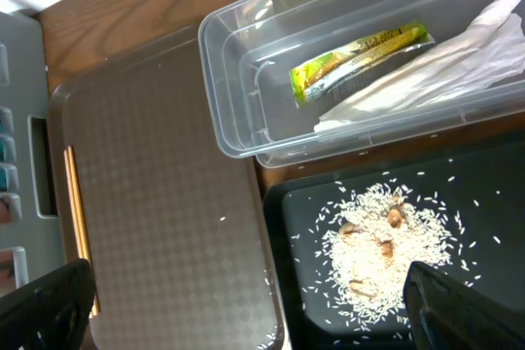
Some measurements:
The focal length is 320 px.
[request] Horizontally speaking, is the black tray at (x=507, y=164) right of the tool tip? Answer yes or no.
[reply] Yes.
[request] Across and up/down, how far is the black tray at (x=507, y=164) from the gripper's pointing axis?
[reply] Right by 233 millimeters and down by 37 millimeters.
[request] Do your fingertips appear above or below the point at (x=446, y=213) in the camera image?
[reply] Below.
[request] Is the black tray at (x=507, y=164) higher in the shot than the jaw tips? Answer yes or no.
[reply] Yes.
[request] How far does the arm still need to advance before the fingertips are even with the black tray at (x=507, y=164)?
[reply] 186 millimeters.
